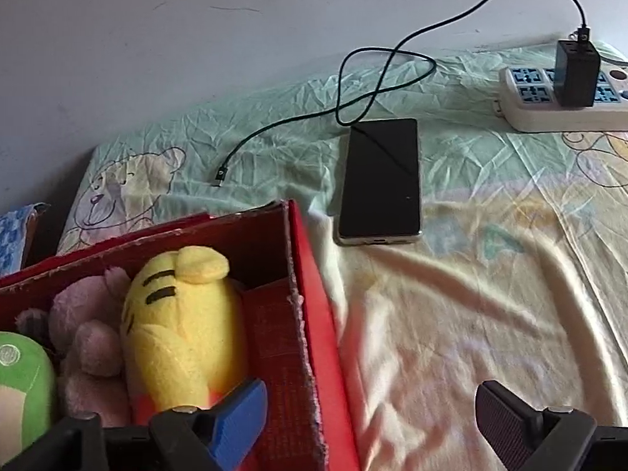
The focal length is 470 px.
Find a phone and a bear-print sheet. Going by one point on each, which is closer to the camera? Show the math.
Phone: at (380, 194), depth ≈ 43.2 cm
Bear-print sheet: at (589, 270), depth ≈ 36.9 cm
Compare the depths: 36.9 < 43.2
Closer: bear-print sheet
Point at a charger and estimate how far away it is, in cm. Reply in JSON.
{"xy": [578, 62], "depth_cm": 39.2}
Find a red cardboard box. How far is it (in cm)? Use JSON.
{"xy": [297, 434], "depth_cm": 23.5}
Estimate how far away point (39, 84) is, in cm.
48.0
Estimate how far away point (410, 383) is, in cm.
33.3
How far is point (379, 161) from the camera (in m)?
0.46
